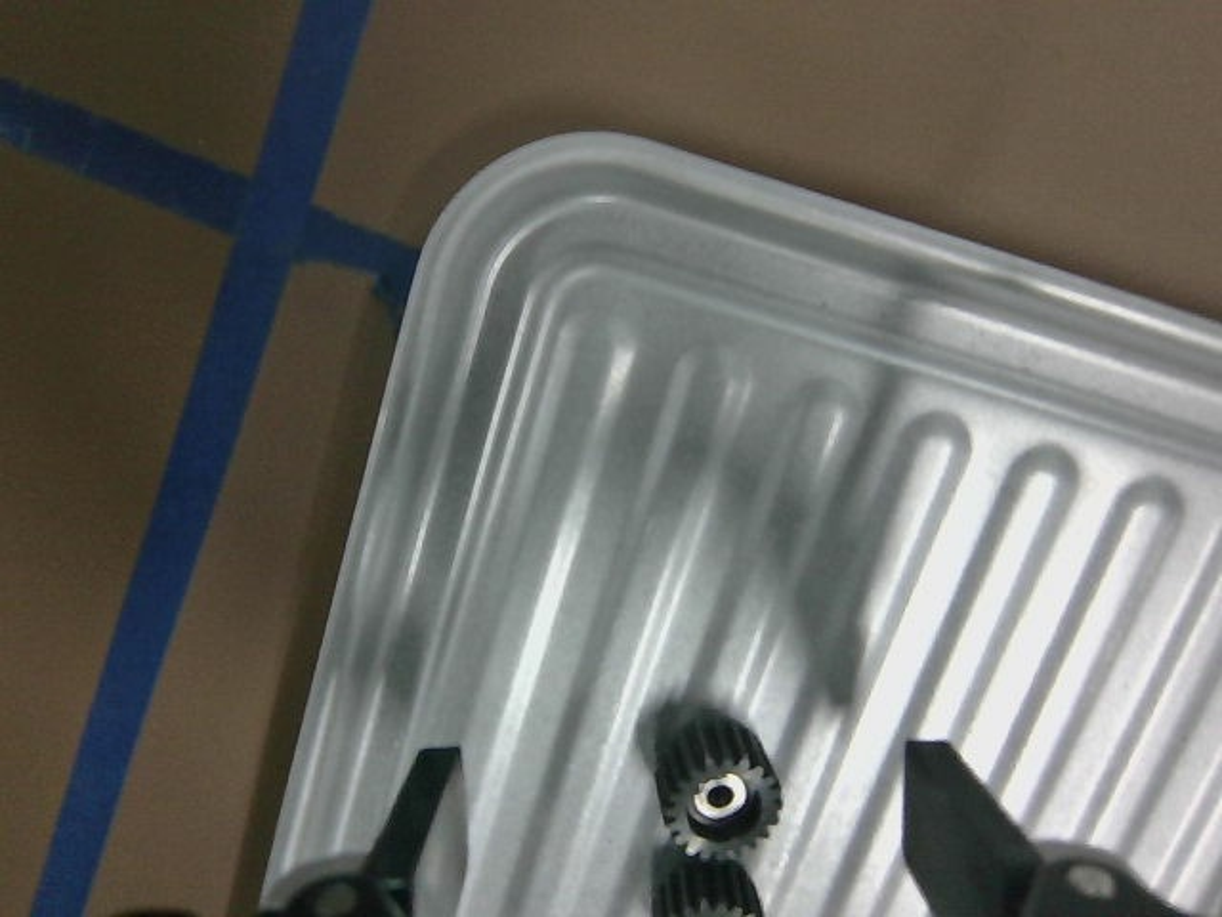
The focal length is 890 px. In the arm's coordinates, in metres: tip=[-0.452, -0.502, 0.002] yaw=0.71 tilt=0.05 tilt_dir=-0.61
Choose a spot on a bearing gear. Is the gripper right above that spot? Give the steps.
Bearing gear: at (716, 788)
Spot straight below the gripper: (680, 778)
Error right in the picture ≈ 0.007 m
Error up in the picture ≈ -0.003 m
Picture right, in the arm's axes = (cos(yaw), sin(yaw)) = (cos(0.71), sin(0.71)) = (0.758, 0.652)
Picture up, in the arm's axes = (-sin(yaw), cos(yaw)) = (-0.652, 0.758)
Move = error right × picture right + error up × picture up = 0.007 × (0.758, 0.652) + (-0.003) × (-0.652, 0.758) = (0.007, 0.002) m
Target = tip + move = (-0.452, -0.502) + (0.007, 0.002) = (-0.445, -0.500) m
Distance to move = √(0.007² + 0.002²) = 0.007 m
Lined up (within 0.02 m)? 0.007 < 0.02, so yes
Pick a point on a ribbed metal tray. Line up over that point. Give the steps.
Ribbed metal tray: at (478, 211)
Spot straight below the gripper: (680, 778)
Error right in the picture ≈ -0.030 m
Error up in the picture ≈ 0.098 m
Picture right, in the arm's axes = (cos(yaw), sin(yaw)) = (cos(0.71), sin(0.71)) = (0.758, 0.652)
Picture up, in the arm's axes = (-sin(yaw), cos(yaw)) = (-0.652, 0.758)
Move = error right × picture right + error up × picture up = -0.030 × (0.758, 0.652) + 0.098 × (-0.652, 0.758) = (-0.087, 0.055) m
Target = tip + move = (-0.452, -0.502) + (-0.087, 0.055) = (-0.539, -0.447) m
Distance to move = √((-0.087)² + 0.055²) = 0.103 m
Already lined up (within 0.02 m)? 0.103 ≥ 0.02, so no
